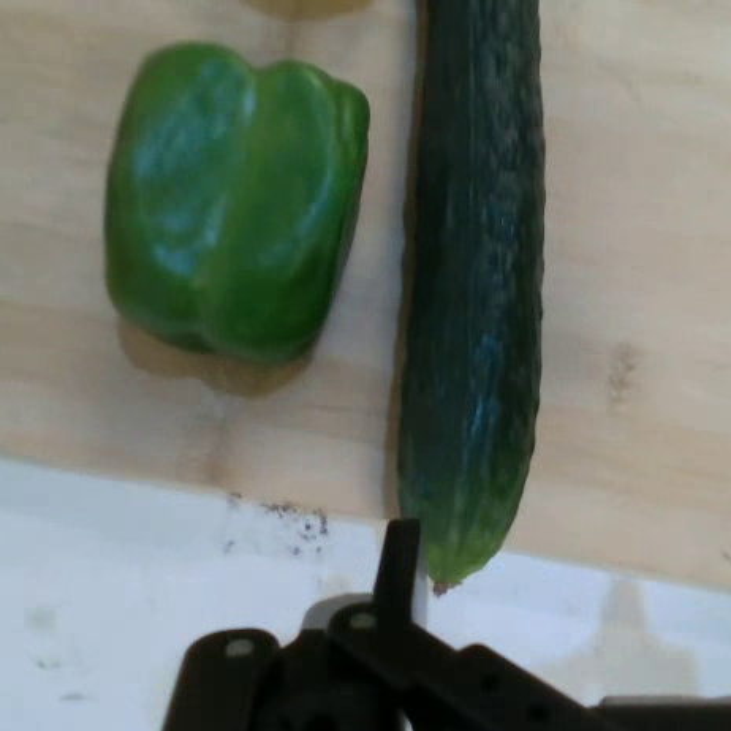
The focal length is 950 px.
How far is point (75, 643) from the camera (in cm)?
29.2
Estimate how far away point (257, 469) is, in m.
0.286
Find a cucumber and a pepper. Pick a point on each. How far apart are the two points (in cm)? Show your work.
Cucumber: at (473, 285), depth ≈ 25.1 cm
Pepper: at (234, 196), depth ≈ 24.0 cm
Offset in the image plane ≈ 6.3 cm
Depth offset = 25.1 - 24.0 = 1.1 cm
Straight-line distance = √(offset in the image plane² + depth offset²) = √(6.3² + 1.1²) = 6.4 cm
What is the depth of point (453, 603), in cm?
30.0
